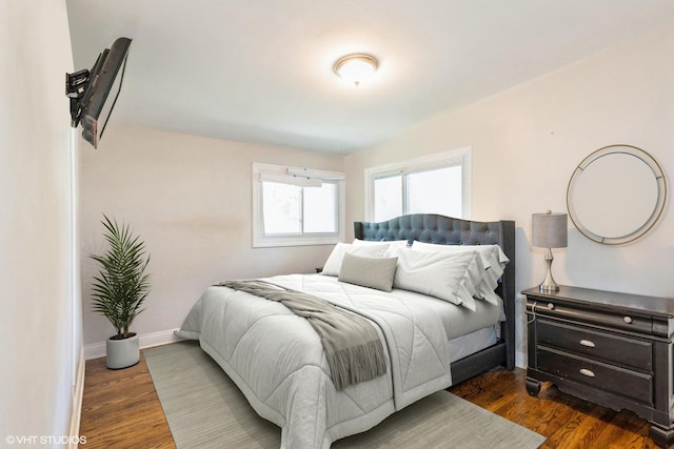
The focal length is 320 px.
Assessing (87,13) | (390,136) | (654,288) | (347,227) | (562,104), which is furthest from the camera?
(347,227)

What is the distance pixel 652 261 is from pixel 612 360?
2.42 feet

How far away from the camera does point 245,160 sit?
414cm

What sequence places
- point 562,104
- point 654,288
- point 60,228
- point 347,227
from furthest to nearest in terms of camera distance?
point 347,227
point 562,104
point 654,288
point 60,228

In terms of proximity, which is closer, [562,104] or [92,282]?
[562,104]

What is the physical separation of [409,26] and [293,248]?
3.21 metres

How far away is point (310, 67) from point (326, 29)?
46 cm

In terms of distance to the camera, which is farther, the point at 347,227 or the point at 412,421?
the point at 347,227

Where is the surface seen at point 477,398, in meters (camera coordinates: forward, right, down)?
(2.35, 1.03, 1.27)

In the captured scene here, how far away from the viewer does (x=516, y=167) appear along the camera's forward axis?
2.90 metres

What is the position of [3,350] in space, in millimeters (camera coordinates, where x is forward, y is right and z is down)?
(584, -606, 230)

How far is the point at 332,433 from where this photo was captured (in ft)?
5.43

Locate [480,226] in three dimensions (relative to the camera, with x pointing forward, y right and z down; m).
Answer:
(3.03, 1.36, 0.02)

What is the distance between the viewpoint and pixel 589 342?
2.11 meters

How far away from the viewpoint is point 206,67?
2.36 m

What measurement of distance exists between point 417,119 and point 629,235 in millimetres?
2134

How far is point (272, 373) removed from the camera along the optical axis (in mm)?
1822

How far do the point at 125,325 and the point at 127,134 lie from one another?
77.1 inches

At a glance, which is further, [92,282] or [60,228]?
[92,282]

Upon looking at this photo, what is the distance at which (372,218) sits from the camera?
180 inches

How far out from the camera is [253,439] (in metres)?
1.92

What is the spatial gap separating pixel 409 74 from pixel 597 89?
139 cm

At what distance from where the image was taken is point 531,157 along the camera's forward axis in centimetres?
279
